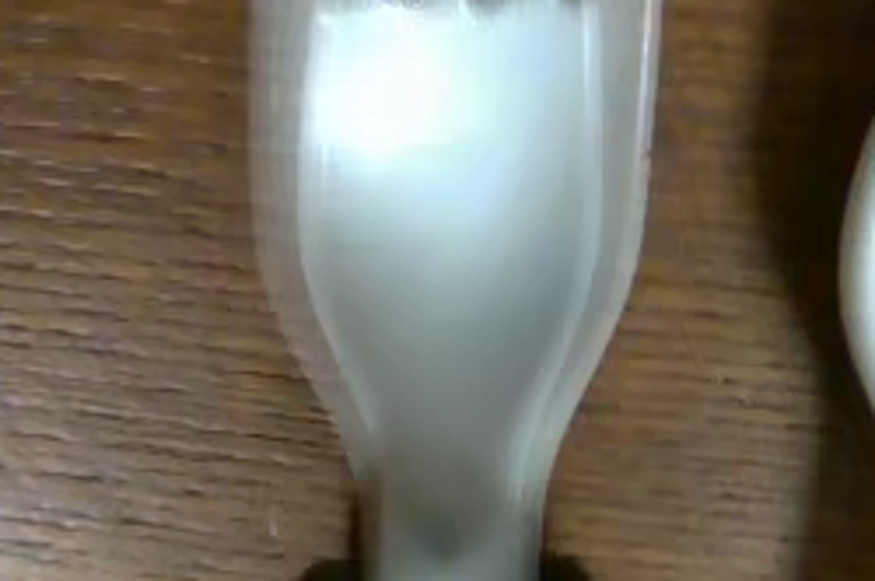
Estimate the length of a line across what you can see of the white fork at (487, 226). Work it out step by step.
Actual size ≈ 2.9 cm
Edge pixels: (260, 214), (637, 235)
Size in pixels = sqrt((637 - 260)^2 + (235 - 214)^2) = 378 px
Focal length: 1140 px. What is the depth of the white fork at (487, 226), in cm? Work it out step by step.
Depth = focal length * actual size / size in pixels = 1140 * 2.9 / 378 = 8.7 cm
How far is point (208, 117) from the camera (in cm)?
8.9
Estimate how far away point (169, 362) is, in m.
0.095
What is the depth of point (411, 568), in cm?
8.7
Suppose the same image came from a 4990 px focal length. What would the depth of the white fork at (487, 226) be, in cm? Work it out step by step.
Depth = focal length * actual size / size in pixels = 4990 * 2.9 / 378 = 38.3 cm
